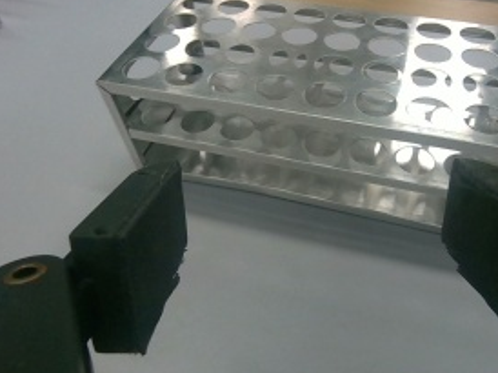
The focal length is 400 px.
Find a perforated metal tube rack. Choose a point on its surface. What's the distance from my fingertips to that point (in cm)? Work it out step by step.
Where the fingertips would meet: at (318, 212), depth ≈ 11.2 cm
Perforated metal tube rack: at (317, 104), depth ≈ 17.7 cm
Forward = object depth - fingertip depth = 17.7 - 11.2 = 6.5 cm
Right of the fingertips ≈ 0.5 cm
Down from the fingertips ≈ -4.4 cm
Straight-line distance = √(forward² + right² + down²) = √(6.5² + 0.5² + (-4.4)²) = 7.9 cm
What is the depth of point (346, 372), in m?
0.173
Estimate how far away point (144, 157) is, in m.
0.235
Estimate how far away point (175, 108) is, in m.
0.214
